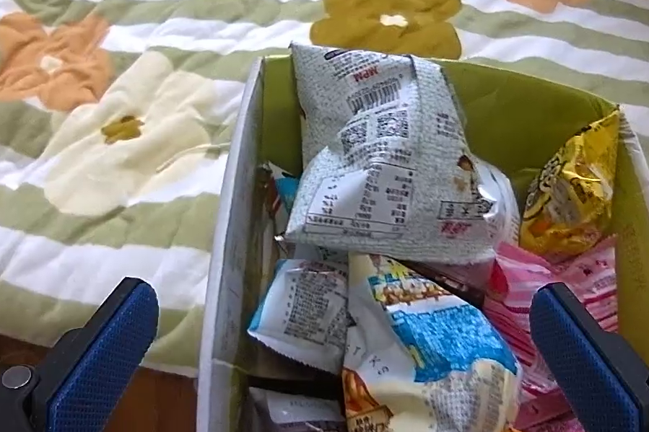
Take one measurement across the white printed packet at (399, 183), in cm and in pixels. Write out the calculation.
True size ≈ 9.5 cm
Edges: (392, 256), (412, 56)
Apparent size = √((412 − 392)² + (256 − 56)²) = 201 px
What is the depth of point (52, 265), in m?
0.45
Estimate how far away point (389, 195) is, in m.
0.18
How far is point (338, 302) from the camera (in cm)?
22.6
